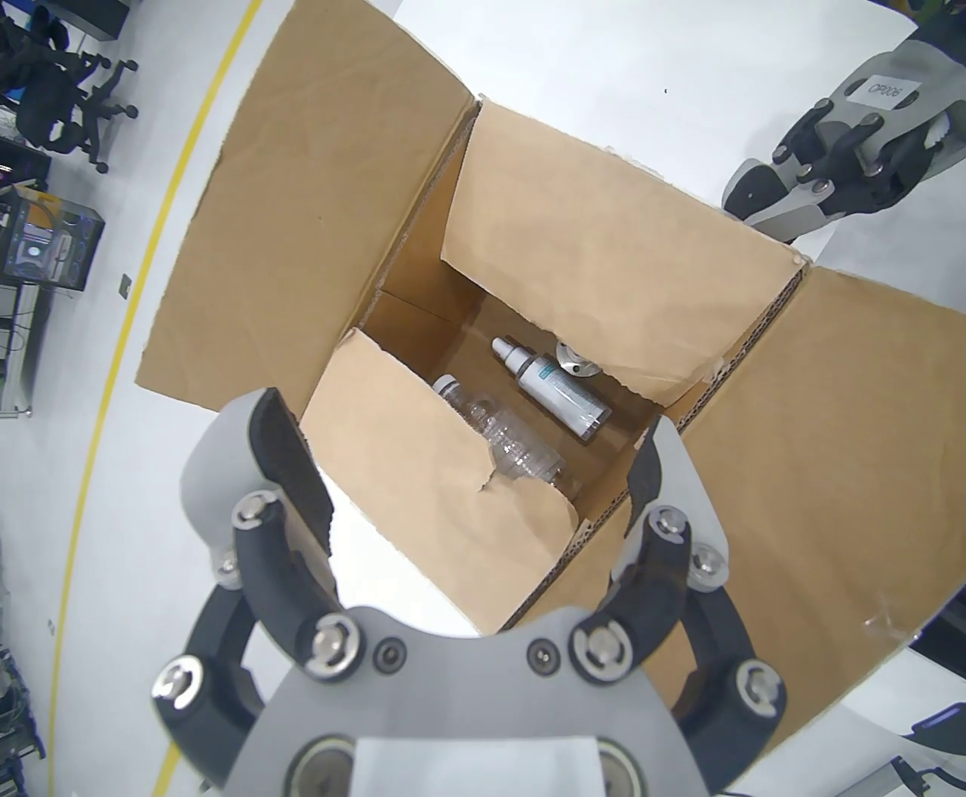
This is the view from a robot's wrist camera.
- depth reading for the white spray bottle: 0.351 m
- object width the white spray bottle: 0.039 m
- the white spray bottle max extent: 0.140 m
